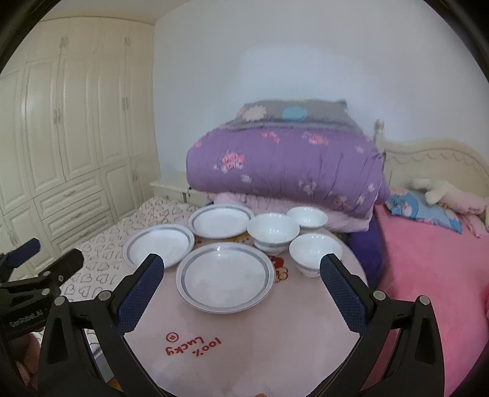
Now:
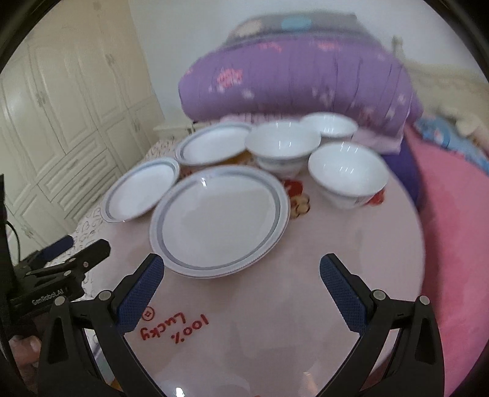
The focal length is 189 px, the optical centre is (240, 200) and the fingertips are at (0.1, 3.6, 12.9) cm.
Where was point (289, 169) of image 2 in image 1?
[276, 249]
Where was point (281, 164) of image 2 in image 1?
[270, 246]
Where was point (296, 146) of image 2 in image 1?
[282, 234]
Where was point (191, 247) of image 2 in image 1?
[206, 294]
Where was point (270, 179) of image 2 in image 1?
[262, 256]
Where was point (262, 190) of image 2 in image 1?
[256, 262]
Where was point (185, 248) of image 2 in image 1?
[202, 294]
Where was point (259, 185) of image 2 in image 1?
[254, 259]
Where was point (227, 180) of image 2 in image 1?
[231, 253]
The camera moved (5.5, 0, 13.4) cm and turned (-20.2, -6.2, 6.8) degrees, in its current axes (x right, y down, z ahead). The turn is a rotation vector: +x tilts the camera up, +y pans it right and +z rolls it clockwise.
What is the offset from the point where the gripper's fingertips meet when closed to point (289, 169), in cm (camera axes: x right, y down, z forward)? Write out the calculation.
Match in image 1: (276, 249)
Lens distortion: small
Without the rotation = (276, 249) rotated by (20.2, 6.2, -6.8) degrees = (298, 176)
Parallax in x = 298 − 289 = 9 px, too small to triangulate
Depth ≈ 27.3 cm
Right of the camera ≈ 7.4 cm
Down from the camera ≈ -4.8 cm
From the fingertips = (right, down, depth) − fingertips = (7.4, -4.8, 27.3) − (0.1, 3.6, 12.9) = (7.3, -8.4, 14.4) cm
Between the fingers? no
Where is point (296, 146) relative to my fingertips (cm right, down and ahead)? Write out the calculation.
Match in image 1: (282, 234)
Lens distortion: too large to triangulate
Depth ≈ 32.2 cm
Right of the camera ≈ 10.1 cm
Down from the camera ≈ -9.9 cm
From the fingertips = (right, down, depth) − fingertips = (10.1, -9.9, 32.2) − (0.1, 3.6, 12.9) = (10.0, -13.5, 19.3) cm
Between the fingers? no
